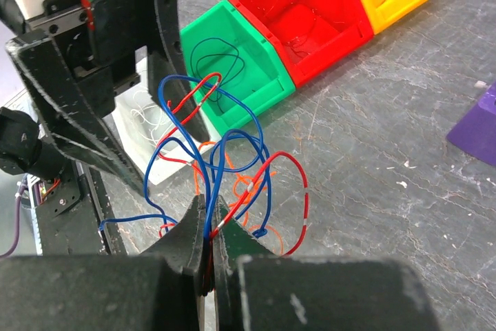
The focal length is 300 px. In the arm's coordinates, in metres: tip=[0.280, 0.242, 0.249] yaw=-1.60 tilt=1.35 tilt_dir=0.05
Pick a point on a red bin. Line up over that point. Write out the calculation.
Red bin: pixel (315, 30)
Spot straight below the gripper: (284, 263)
Gap right in the picture ≈ 0.088 m
Gap up in the picture ≈ 0.340 m
Picture right, in the arm's axes = (cos(yaw), sin(yaw)) = (cos(-1.60), sin(-1.60)) = (-0.029, -1.000)
Picture up, in the arm's axes = (-sin(yaw), cos(yaw)) = (1.000, -0.029)
Move = gap right × picture right + gap up × picture up = 0.088 × (-0.029, -1.000) + 0.340 × (1.000, -0.029) = (0.337, -0.098) m
Goal = tip + move = (0.280, 0.242) + (0.337, -0.098) = (0.617, 0.144) m
Distance to move = √(0.337² + (-0.098)²) = 0.351 m
Lined up to begin with (within 0.02 m)? 0.351 ≥ 0.02, so no
